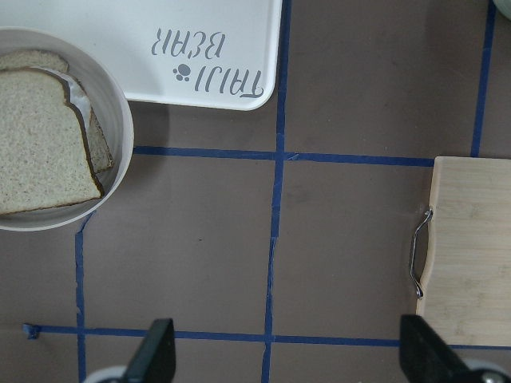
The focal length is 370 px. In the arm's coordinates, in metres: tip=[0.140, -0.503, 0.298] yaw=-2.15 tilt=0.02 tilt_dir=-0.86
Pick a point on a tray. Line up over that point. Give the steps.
Tray: pixel (190, 52)
Where the gripper would land: (266, 216)
Error right in the image ≈ -0.084 m
Error up in the image ≈ 0.195 m
Image right, in the arm's axes = (cos(yaw), sin(yaw)) = (cos(-2.15), sin(-2.15)) = (-0.547, -0.837)
Image up, in the arm's axes = (-sin(yaw), cos(yaw)) = (0.837, -0.547)
Move = error right × image right + error up × image up = -0.084 × (-0.547, -0.837) + 0.195 × (0.837, -0.547) = (0.209, -0.036) m
New position = tip + move = (0.140, -0.503) + (0.209, -0.036) = (0.349, -0.539) m
Distance to move = √(0.209² + (-0.036)²) = 0.212 m
Lined up to begin with (within 0.02 m)? 0.212 ≥ 0.02, so no
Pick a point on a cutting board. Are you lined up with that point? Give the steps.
Cutting board: pixel (465, 281)
Where the gripper would land: (266, 216)
Error right in the image ≈ 0.245 m
Error up in the image ≈ -0.085 m
Image right, in the arm's axes = (cos(yaw), sin(yaw)) = (cos(-2.15), sin(-2.15)) = (-0.547, -0.837)
Image up, in the arm's axes = (-sin(yaw), cos(yaw)) = (0.837, -0.547)
Move = error right × image right + error up × image up = 0.245 × (-0.547, -0.837) + (-0.085) × (0.837, -0.547) = (-0.205, -0.159) m
New position = tip + move = (0.140, -0.503) + (-0.205, -0.159) = (-0.065, -0.662) m
Distance to move = √((-0.205)² + (-0.159)²) = 0.259 m
Lined up (within 0.02 m)? 0.259 ≥ 0.02, so no
